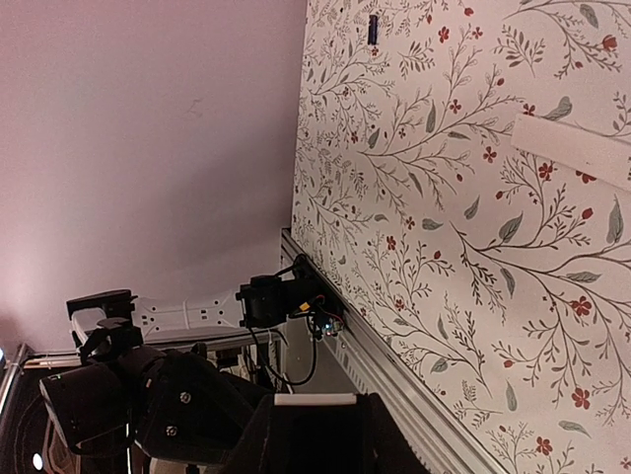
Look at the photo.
[request] How far off is the spot at pixel <278, 320> from whoever took this picture?
[reply] Around 22 inches.
[request] How far off is the spot at pixel <230, 408> from whoever took this picture?
[reply] Around 6 inches.
[request] How far off is the spot at pixel <583, 122> from whoever took this picture?
[reply] Around 7 inches.
[request] How far off is the spot at pixel <186, 25> from whoever took this picture?
[reply] Around 21 inches.
[request] How far off is the spot at pixel <347, 370> from whoever took this picture?
[reply] Around 21 inches.
[request] How far off is the spot at pixel <324, 426> from whoever took this picture?
[reply] Around 3 inches.
